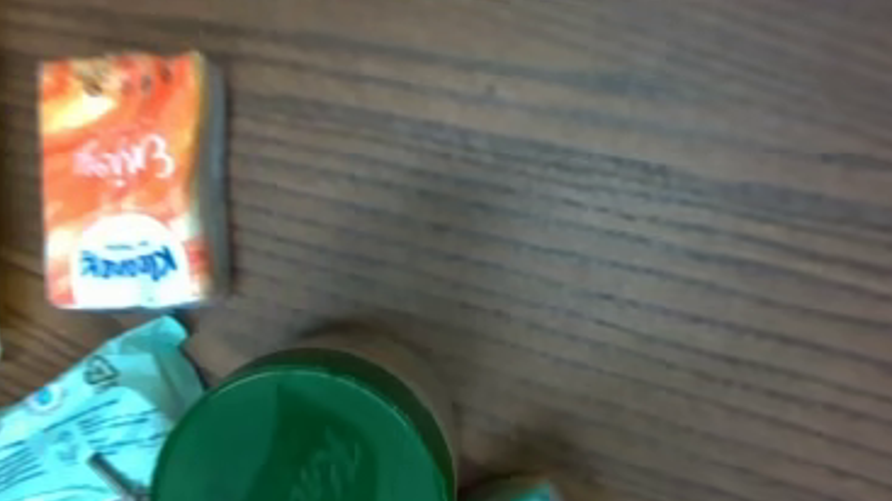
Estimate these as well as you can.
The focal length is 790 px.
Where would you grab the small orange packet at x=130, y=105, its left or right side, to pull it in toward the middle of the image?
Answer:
Right.
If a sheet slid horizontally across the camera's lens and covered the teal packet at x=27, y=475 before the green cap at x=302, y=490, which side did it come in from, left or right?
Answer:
Left.
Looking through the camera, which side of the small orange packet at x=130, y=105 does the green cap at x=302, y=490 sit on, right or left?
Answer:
Right.
